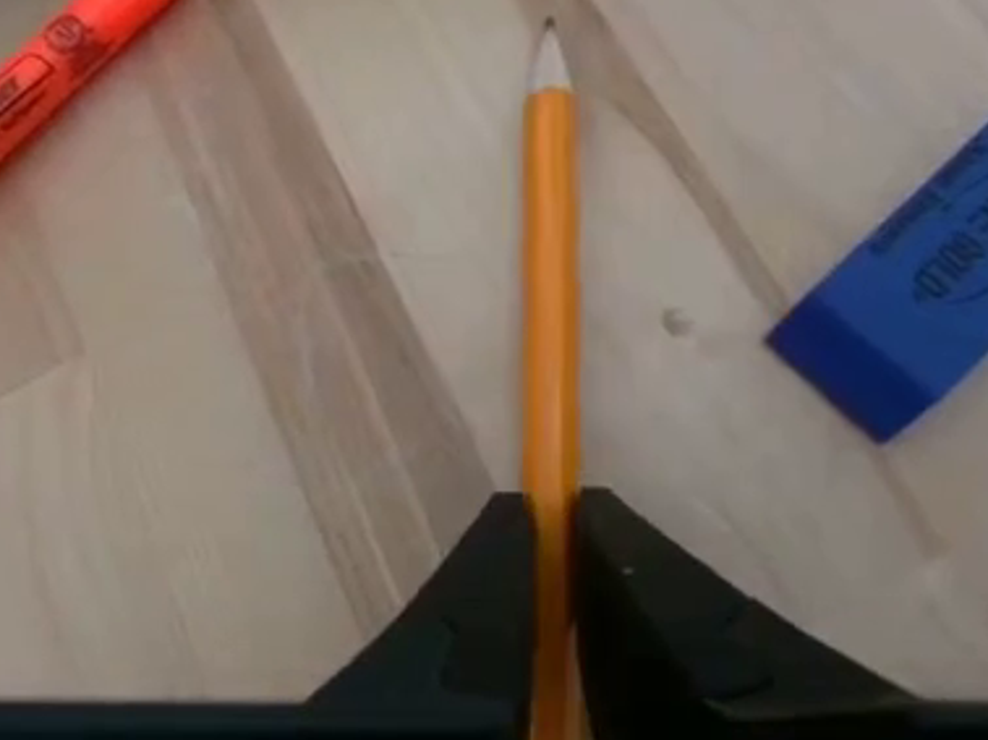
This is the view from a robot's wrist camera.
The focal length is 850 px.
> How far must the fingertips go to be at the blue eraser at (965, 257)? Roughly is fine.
About 6 cm.
